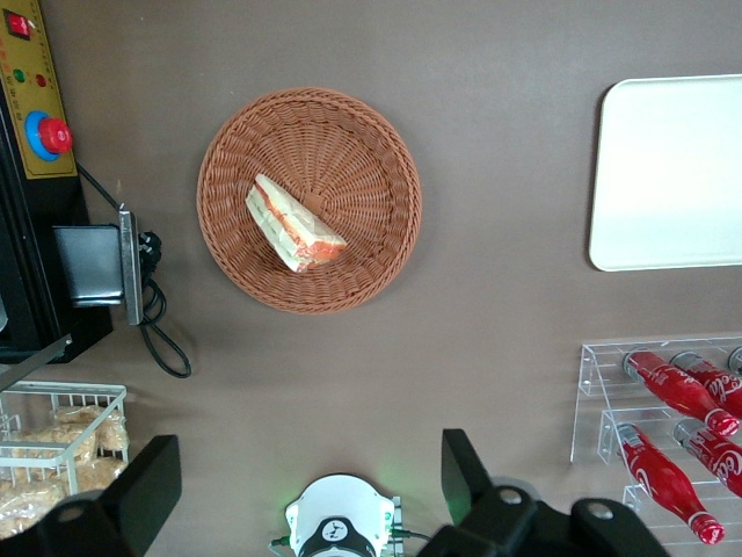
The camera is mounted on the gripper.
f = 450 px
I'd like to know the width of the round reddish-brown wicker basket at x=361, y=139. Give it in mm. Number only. 292
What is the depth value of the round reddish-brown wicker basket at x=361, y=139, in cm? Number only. 60.1
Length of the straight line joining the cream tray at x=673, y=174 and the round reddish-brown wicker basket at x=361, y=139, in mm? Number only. 446
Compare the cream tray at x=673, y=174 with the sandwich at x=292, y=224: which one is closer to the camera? sandwich
